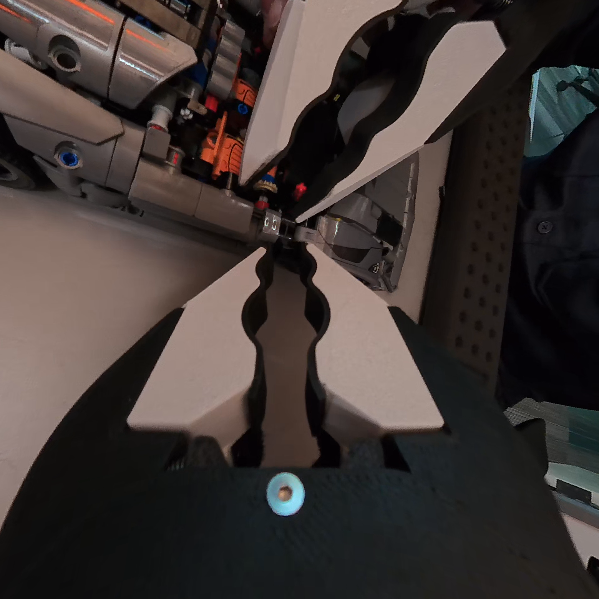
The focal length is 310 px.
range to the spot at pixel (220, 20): 113 mm
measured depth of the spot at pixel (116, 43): 87 mm
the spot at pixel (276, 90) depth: 103 mm
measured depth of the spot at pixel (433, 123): 123 mm
